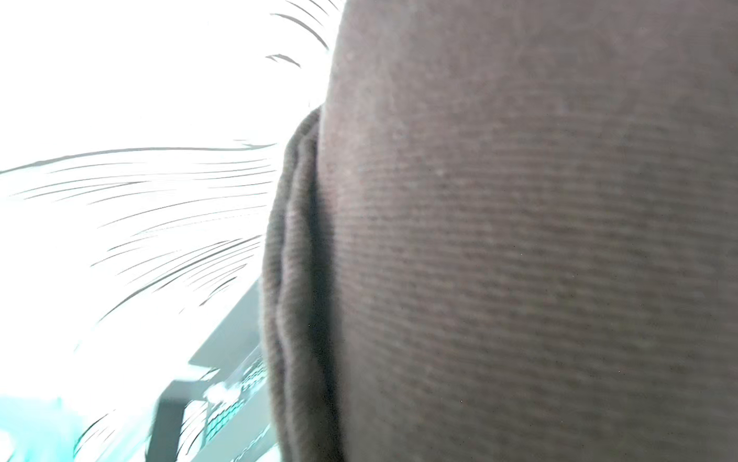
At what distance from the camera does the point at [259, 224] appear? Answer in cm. 40.0 cm
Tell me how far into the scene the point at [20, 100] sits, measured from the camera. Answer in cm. 29.8 cm
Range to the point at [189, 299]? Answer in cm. 44.9 cm
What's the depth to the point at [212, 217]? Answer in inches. 15.2 in
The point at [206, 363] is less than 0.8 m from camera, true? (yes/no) yes
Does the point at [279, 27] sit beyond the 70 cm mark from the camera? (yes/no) no
